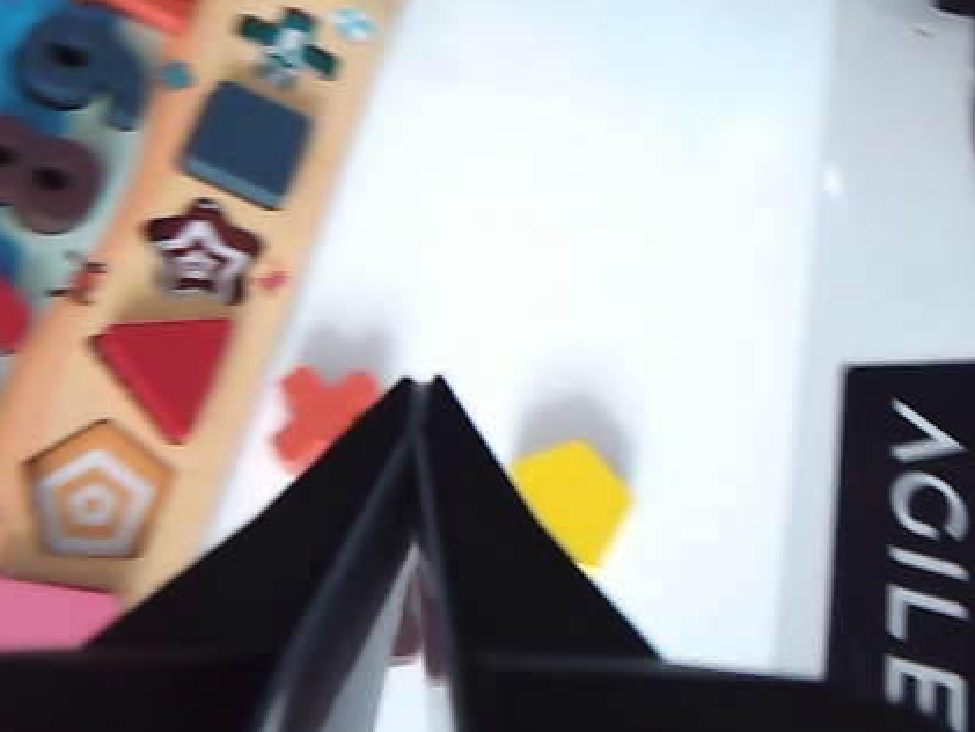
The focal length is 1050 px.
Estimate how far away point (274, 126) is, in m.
0.456
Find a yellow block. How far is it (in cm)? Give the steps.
Location: (568, 487)
Opposite edges: (539, 452), (612, 538)
Size in pixels = √((612 − 539)² + (538 − 452)²) = 113 px
Actual size ≈ 4.1 cm
Depth = focal length × actual size / size in pixels = 1050 × 4.1 / 113 = 38.1 cm
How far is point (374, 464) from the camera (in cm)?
9.5
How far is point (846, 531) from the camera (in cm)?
47.4
